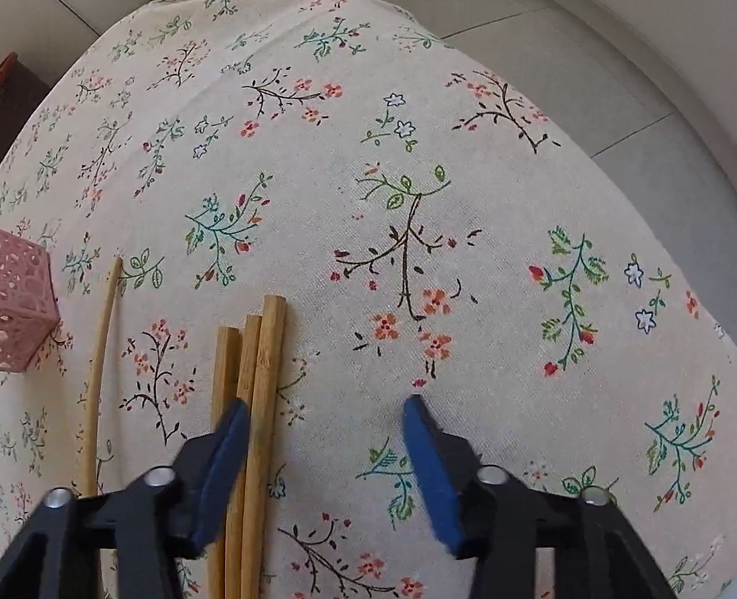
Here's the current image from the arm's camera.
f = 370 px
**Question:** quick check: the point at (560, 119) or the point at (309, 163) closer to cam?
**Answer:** the point at (309, 163)

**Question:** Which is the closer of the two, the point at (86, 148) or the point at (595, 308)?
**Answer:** the point at (595, 308)

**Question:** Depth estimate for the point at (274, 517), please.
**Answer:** 12.0 cm

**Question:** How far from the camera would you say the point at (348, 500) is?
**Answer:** 11.8 cm

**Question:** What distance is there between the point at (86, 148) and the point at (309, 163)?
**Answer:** 19.4 cm

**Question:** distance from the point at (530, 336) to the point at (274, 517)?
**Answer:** 11.6 cm

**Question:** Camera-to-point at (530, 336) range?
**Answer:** 11.9 cm

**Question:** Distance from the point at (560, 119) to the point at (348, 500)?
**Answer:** 51.2 cm

